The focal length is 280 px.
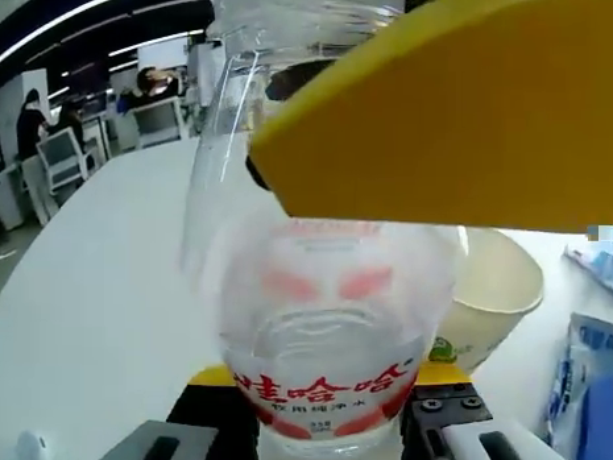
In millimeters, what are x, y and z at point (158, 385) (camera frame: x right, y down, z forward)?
(-95, 97, 139)

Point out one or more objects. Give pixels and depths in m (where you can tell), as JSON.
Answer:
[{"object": "white table", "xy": [95, 314], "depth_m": 0.187}, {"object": "clear water bottle", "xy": [313, 248]}, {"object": "paper cup", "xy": [489, 293], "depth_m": 0.129}]

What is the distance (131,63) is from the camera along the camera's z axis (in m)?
2.454

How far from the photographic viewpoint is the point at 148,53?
7.173 ft

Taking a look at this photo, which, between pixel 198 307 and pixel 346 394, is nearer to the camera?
pixel 346 394

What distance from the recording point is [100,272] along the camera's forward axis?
23.8 centimetres

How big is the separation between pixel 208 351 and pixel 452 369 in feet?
0.485

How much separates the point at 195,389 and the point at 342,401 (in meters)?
0.051

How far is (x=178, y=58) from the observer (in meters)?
2.356

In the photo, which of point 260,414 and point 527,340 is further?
point 527,340

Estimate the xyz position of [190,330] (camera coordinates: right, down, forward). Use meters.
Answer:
(-0.084, 0.071, 0.180)

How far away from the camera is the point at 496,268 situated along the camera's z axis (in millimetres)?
126

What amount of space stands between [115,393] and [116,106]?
344.7 centimetres

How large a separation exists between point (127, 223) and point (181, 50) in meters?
2.981

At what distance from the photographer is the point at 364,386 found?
2.41 inches

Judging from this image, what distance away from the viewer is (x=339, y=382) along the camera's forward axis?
5.9cm

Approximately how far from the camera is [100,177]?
0.544m

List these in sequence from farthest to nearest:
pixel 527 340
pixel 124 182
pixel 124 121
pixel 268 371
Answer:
1. pixel 124 121
2. pixel 124 182
3. pixel 527 340
4. pixel 268 371
